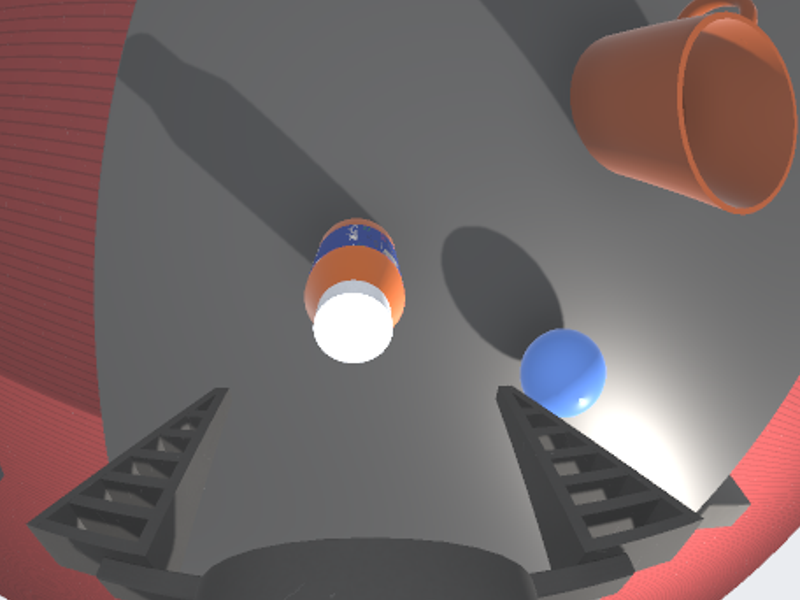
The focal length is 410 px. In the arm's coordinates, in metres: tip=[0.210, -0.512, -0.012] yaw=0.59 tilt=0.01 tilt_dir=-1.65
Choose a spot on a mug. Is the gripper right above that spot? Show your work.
Mug: pixel (718, 106)
Going straight down, the gripper lands at: (363, 344)
Offset right in the image ~ 0.203 m
Offset up in the image ~ 0.120 m
Image right, in the arm's axes = (cos(yaw), sin(yaw)) = (cos(0.59), sin(0.59)) = (0.831, 0.556)
Image up, in the arm's axes = (-sin(yaw), cos(yaw)) = (-0.556, 0.831)
Move = offset right * image right + offset up * image up = 0.203 * (0.831, 0.556) + 0.120 * (-0.556, 0.831) = (0.102, 0.213) m
Goal = tip + move = (0.210, -0.512) + (0.102, 0.213) = (0.312, -0.299) m
Distance to move = sqrt(0.102**2 + 0.213**2) = 0.236 m
Lined up (within 0.02 m)? 0.236 >= 0.02, so no
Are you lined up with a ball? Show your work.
Ball: pixel (564, 372)
Going straight down, the gripper lands at: (363, 344)
Offset right in the image ~ 0.113 m
Offset up in the image ~ -0.045 m
Image right, in the arm's axes = (cos(yaw), sin(yaw)) = (cos(0.59), sin(0.59)) = (0.831, 0.556)
Image up, in the arm's axes = (-sin(yaw), cos(yaw)) = (-0.556, 0.831)
Move = offset right * image right + offset up * image up = 0.113 * (0.831, 0.556) + (-0.045) * (-0.556, 0.831) = (0.119, 0.025) m
Goal = tip + move = (0.210, -0.512) + (0.119, 0.025) = (0.329, -0.487) m
Distance to move = sqrt(0.119**2 + 0.025**2) = 0.122 m
Lined up (within 0.02 m)? 0.122 >= 0.02, so no
